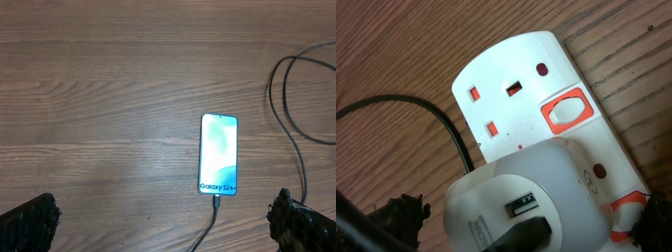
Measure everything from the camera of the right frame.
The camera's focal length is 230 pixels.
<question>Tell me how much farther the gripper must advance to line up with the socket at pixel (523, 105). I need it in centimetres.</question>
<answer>3.5cm</answer>
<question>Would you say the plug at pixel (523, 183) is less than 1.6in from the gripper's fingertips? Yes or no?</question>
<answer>yes</answer>
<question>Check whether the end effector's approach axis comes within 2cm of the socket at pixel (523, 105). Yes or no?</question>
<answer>no</answer>
